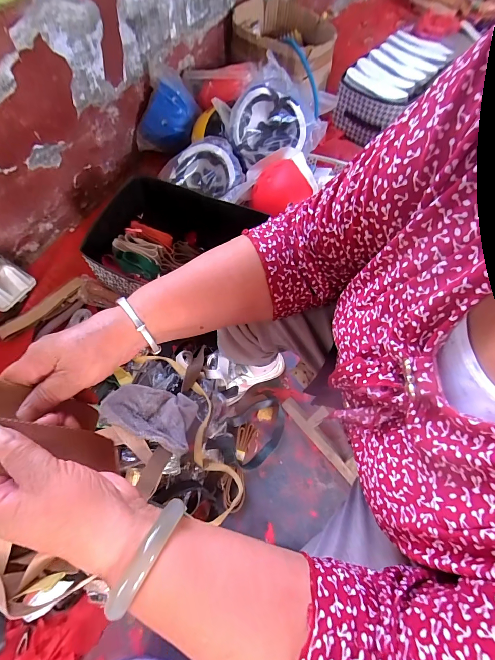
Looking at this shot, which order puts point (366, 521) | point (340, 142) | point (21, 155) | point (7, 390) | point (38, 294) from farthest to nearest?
point (340, 142), point (38, 294), point (21, 155), point (366, 521), point (7, 390)

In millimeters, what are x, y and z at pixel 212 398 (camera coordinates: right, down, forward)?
(-78, 154, 705)

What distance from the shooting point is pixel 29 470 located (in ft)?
0.67

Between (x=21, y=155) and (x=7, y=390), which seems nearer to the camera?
(x=7, y=390)

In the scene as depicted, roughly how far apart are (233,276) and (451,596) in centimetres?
28.5

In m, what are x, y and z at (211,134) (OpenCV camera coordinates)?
(-0.116, -0.623, 1.007)

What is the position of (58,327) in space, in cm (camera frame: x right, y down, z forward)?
(-50.9, -0.6, 84.1)

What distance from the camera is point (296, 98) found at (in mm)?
967

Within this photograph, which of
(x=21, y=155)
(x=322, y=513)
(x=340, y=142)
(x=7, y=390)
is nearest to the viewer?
(x=7, y=390)

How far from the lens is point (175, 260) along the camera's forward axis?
2.924 ft

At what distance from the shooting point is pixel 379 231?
25.6cm

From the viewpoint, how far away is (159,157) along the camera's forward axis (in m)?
1.12

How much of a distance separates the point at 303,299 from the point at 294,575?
24.9 cm

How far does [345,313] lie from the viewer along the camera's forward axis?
31.8cm

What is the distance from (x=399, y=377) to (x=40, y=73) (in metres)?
1.04

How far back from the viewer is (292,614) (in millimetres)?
199

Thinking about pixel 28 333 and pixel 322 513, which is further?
pixel 28 333

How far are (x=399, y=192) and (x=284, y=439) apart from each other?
0.66 metres

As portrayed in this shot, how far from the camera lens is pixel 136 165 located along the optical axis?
1.12 m

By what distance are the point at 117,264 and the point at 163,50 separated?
75.4cm

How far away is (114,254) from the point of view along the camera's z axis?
897 mm

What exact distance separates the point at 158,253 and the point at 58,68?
50.9 cm

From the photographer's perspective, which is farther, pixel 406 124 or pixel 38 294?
pixel 38 294
